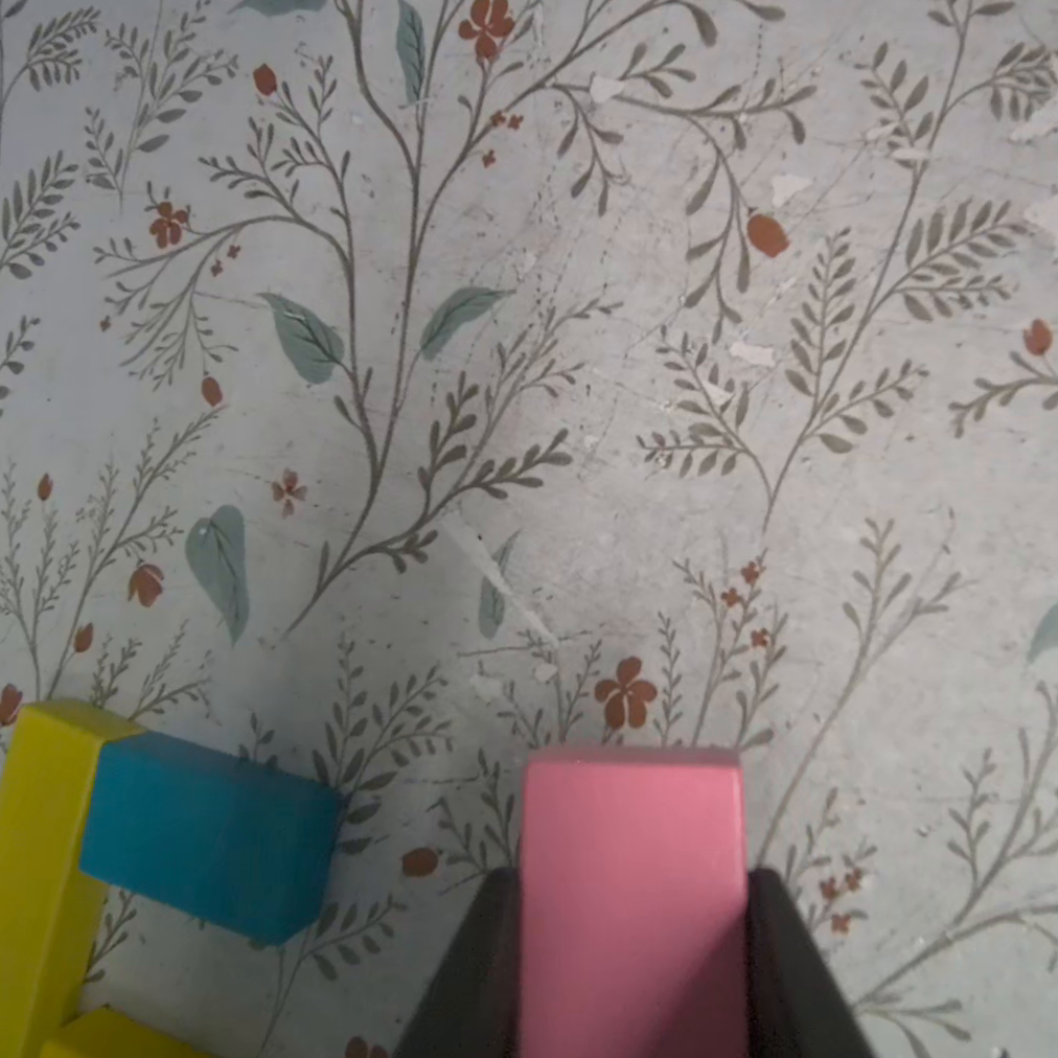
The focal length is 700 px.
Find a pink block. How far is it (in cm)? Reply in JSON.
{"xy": [631, 975], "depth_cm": 7.9}
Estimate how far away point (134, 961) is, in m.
0.18
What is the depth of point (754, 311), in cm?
15.9
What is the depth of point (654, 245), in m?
0.17
